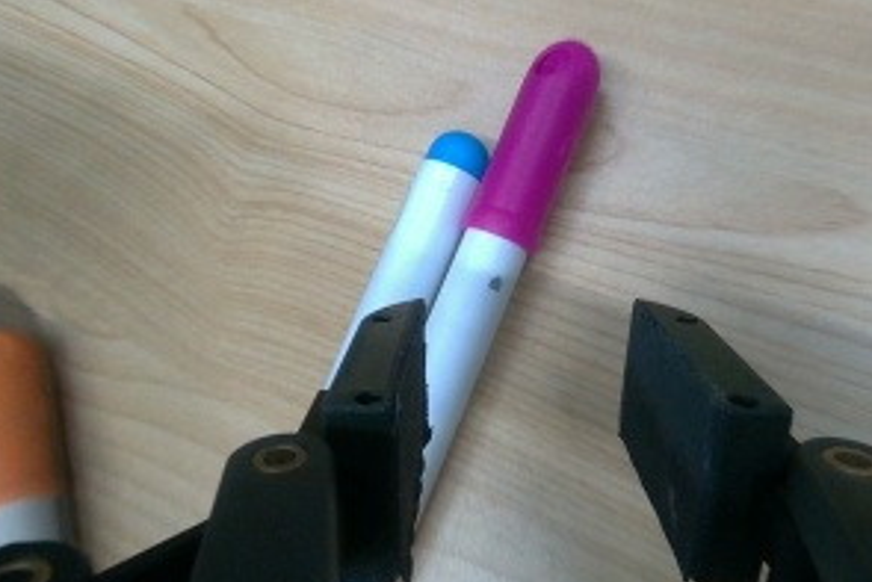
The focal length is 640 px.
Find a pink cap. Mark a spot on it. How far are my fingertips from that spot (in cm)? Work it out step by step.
Where the fingertips would meet: pixel (513, 364), depth ~ 11.2 cm
Pink cap: pixel (509, 211), depth ~ 13.4 cm
Forward = object depth - fingertip depth = 13.4 - 11.2 = 2.2 cm
Right of the fingertips ~ 0.1 cm
Down from the fingertips ~ -3.1 cm
Straight-line distance = sqrt(forward**2 + right**2 + down**2) = sqrt(2.2**2 + 0.1**2 + (-3.1)**2) = 3.8 cm
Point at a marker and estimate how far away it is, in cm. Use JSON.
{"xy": [19, 468], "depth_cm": 15.9}
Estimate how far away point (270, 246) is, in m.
0.168
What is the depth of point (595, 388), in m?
0.137
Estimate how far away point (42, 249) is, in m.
0.192
